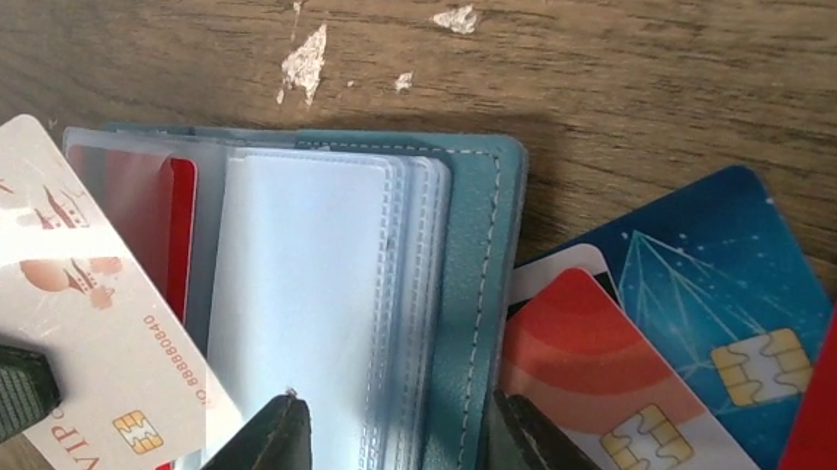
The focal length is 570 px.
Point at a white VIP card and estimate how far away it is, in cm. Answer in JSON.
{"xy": [31, 270], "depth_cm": 12.7}
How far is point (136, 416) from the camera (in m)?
0.139
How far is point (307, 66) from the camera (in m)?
0.136
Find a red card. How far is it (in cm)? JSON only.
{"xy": [817, 456], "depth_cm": 7.3}
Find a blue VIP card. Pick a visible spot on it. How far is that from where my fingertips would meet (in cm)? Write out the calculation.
Where the fingertips would meet: pixel (399, 428), depth ≈ 9.5 cm
Blue VIP card: pixel (716, 280), depth ≈ 8.1 cm
Ahead = object depth - fingertip depth = 8.1 - 9.5 = -1.4 cm
Right of the fingertips ≈ 4.5 cm
Down from the fingertips ≈ -2.6 cm
Straight-line distance = √(ahead² + right² + down²) = √((-1.4)² + 4.5² + (-2.6)²) = 5.4 cm
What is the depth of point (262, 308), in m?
0.124
